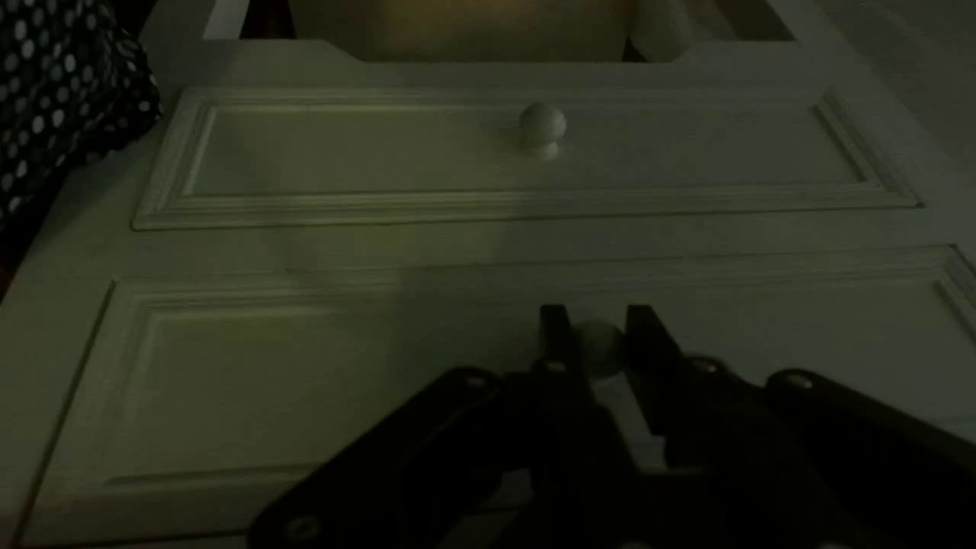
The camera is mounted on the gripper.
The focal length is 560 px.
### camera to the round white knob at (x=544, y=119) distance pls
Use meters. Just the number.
0.220

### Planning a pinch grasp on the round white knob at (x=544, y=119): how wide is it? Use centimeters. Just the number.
1.8

